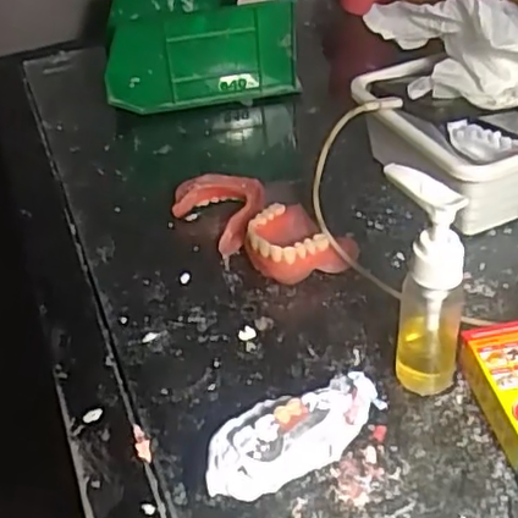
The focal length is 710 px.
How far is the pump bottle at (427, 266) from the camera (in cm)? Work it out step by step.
Edges: (422, 171), (435, 395)
True size ≈ 10.6 cm
Size in pixels = √((435 − 422)² + (395 − 171)²) = 224 px
Distance from the camera = focal length × true size / size in pixels = 710 × 10.6 / 224 = 33.6 cm
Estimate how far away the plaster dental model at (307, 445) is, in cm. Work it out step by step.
Edges: (205, 479), (378, 391)
True size ≈ 8.8 cm
Size in pixels = √((378 − 205)² + (479 − 391)²) = 194 px
Distance from the camera = focal length × true size / size in pixels = 710 × 8.8 / 194 = 32.2 cm
